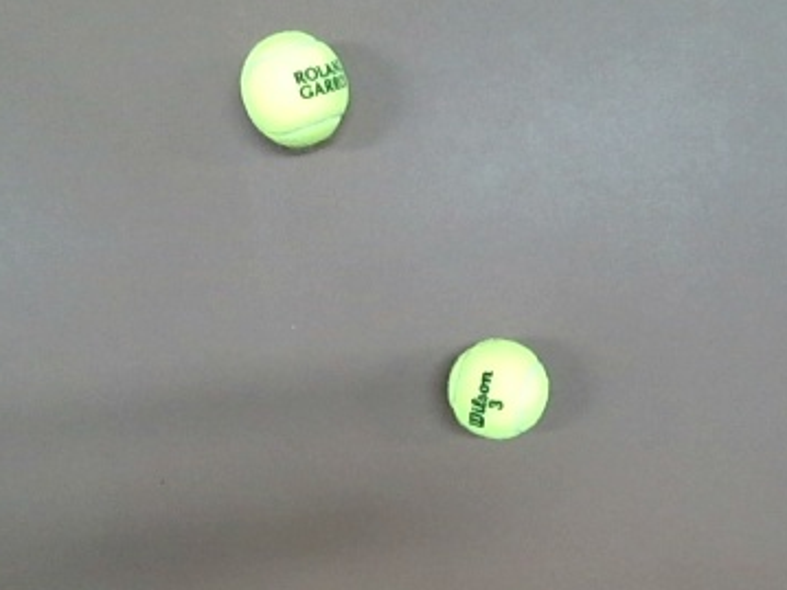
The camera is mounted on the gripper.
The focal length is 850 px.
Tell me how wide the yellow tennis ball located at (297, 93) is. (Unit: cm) Just about 6.5 cm.
